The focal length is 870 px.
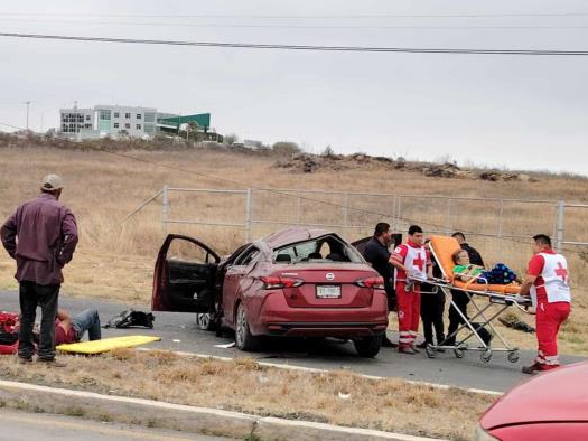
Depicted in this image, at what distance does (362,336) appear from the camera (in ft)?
34.5

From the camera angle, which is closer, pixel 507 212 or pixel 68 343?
pixel 68 343

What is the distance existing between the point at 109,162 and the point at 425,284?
58873 mm

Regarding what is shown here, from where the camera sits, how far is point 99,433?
6.61m

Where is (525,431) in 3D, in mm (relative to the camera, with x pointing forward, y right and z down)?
(2797, 747, 680)

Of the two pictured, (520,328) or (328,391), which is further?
(520,328)

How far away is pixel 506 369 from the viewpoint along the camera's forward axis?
10.8m

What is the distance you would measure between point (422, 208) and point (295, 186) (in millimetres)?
13957

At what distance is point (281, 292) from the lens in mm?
10319

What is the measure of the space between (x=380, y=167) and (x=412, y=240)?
5441 cm

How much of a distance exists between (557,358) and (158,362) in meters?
4.74

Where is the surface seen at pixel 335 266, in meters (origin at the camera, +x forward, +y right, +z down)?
(10.55, 0.50, 0.57)

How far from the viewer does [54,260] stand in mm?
8394

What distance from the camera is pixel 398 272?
1183 centimetres

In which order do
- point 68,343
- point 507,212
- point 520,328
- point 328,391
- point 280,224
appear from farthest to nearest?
point 507,212 > point 280,224 > point 520,328 > point 68,343 > point 328,391

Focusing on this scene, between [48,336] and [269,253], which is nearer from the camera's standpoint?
[48,336]

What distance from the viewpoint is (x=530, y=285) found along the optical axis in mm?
10364

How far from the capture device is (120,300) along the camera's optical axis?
1685cm

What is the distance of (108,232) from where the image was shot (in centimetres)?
2645

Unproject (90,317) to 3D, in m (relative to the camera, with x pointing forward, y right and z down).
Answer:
(10.03, -2.37, 1.13)

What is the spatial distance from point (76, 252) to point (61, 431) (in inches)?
731

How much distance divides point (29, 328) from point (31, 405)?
4.54 ft

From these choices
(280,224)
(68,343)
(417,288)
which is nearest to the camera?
(68,343)
